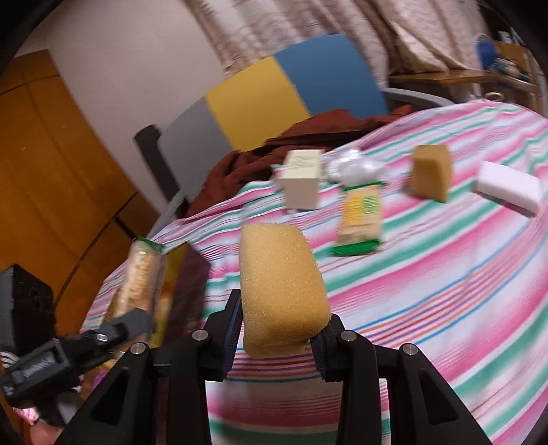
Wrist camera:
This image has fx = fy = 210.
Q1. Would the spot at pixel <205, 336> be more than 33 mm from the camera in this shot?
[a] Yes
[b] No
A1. a

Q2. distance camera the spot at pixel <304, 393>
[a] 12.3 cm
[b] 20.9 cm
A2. a

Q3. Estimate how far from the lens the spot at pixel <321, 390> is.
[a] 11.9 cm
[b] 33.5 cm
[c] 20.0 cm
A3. a

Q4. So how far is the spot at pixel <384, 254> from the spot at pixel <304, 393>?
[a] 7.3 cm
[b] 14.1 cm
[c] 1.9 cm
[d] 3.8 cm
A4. b

